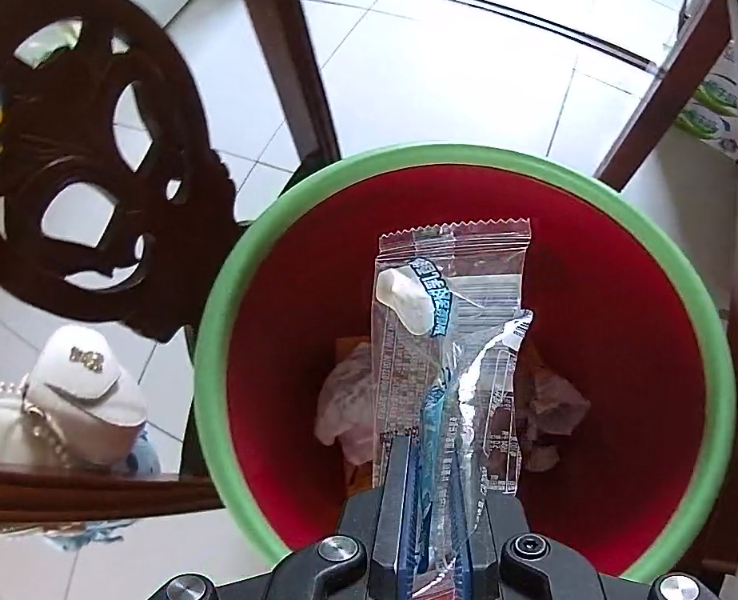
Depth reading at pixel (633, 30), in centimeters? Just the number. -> 118.0
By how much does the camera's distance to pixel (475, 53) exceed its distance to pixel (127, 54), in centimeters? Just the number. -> 92.2
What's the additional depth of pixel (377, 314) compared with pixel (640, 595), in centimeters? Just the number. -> 8.4
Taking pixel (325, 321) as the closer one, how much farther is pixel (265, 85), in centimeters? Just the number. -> 81.3
